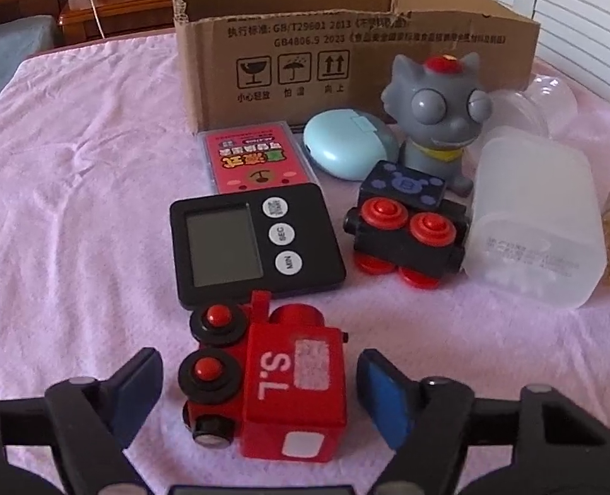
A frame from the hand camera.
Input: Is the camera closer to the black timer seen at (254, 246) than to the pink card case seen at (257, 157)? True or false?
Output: true
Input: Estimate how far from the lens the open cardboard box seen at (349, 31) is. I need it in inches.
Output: 10.0
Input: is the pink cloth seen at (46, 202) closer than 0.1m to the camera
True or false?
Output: false
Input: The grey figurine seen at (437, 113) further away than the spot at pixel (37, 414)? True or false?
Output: true
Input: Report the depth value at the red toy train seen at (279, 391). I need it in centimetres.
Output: 12.7
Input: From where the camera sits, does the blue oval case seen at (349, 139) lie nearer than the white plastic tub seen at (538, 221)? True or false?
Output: false
